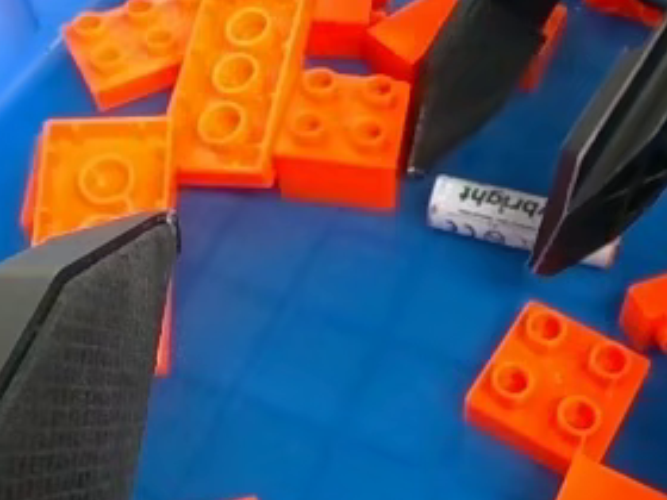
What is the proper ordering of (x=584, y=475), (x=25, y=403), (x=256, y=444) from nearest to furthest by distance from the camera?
1. (x=25, y=403)
2. (x=584, y=475)
3. (x=256, y=444)

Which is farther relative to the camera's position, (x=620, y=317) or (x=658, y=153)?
(x=620, y=317)

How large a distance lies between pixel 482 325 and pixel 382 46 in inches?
3.31

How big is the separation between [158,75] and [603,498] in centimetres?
15.8

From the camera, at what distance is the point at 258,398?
0.209m

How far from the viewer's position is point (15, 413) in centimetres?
6.8

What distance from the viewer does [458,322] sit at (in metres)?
0.216

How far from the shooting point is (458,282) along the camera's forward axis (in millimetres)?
222

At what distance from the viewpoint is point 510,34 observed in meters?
0.239

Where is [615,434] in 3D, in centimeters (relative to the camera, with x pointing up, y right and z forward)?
(-3.8, 5.7, 19.0)

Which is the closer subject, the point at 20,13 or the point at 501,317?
the point at 501,317

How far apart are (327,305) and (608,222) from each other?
67 mm

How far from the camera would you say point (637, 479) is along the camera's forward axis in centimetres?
19.2

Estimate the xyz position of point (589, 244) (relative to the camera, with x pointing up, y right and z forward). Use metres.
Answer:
(0.001, 0.055, 0.198)

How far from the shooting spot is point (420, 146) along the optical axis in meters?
0.235

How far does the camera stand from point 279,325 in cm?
21.9

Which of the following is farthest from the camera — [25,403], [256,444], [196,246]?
[196,246]

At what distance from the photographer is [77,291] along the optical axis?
7.9cm

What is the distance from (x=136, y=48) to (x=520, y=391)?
143 millimetres

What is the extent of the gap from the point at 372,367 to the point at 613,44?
124 millimetres

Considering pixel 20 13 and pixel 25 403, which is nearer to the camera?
pixel 25 403

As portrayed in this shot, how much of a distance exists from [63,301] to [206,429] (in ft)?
0.437

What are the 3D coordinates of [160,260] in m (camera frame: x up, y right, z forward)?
(-0.001, -0.018, 0.099)
